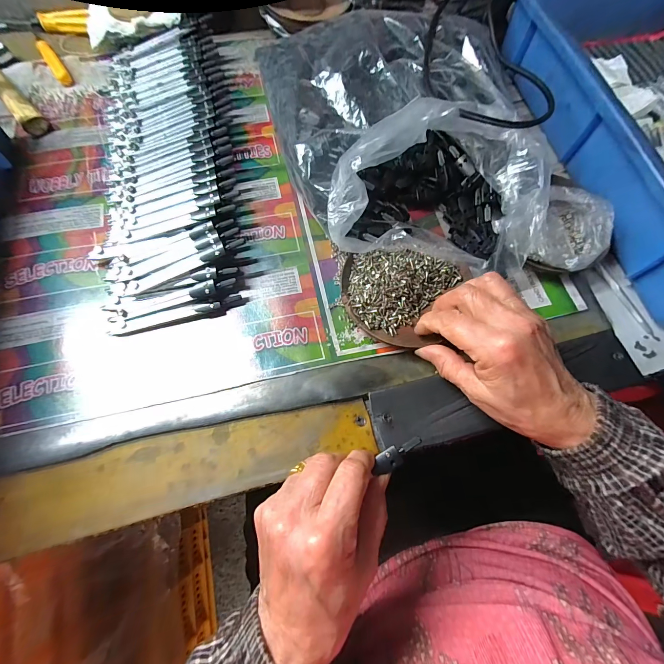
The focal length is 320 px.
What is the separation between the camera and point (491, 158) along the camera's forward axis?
0.310 m

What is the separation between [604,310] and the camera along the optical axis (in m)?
0.306

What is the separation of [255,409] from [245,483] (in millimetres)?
54

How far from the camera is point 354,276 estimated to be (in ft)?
0.954

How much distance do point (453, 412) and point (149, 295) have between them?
27.8cm

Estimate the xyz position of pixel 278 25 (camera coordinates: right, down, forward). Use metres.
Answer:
(-0.068, -0.392, 0.413)

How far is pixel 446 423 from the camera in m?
0.255

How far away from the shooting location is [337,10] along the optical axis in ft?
1.392

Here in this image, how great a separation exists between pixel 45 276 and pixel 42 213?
7.2 centimetres

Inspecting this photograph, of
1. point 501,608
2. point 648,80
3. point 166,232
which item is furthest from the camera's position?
point 648,80

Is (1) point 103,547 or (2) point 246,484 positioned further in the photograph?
(1) point 103,547

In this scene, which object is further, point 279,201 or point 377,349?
point 279,201

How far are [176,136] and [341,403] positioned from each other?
1.026 feet

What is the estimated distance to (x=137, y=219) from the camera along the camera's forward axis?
30.1 centimetres

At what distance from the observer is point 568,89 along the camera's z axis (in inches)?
13.20

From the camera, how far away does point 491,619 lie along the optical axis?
225mm

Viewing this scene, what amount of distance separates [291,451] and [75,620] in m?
0.417

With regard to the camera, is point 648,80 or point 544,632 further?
point 648,80

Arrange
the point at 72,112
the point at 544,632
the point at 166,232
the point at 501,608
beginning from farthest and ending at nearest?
the point at 72,112 > the point at 166,232 > the point at 501,608 > the point at 544,632

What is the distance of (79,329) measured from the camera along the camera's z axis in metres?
0.278

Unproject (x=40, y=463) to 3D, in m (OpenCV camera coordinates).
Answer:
(-0.220, 0.099, 0.244)

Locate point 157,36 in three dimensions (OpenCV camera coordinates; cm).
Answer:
(-20.2, -34.2, 37.5)

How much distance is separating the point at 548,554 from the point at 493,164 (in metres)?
0.393
